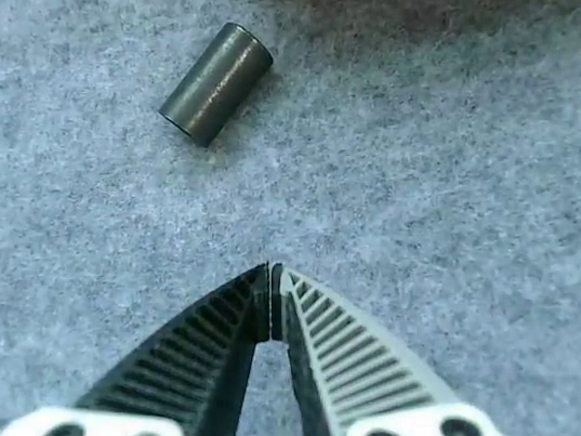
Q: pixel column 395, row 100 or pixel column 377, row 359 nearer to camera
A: Pixel column 377, row 359
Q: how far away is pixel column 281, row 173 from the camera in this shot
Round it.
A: 15cm
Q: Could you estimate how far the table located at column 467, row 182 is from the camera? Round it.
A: 14cm
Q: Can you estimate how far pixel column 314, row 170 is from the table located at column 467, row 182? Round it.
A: 4cm
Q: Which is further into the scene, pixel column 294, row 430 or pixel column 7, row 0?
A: Pixel column 7, row 0
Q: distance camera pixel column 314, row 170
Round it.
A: 14cm
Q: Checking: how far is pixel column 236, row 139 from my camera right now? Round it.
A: 15cm
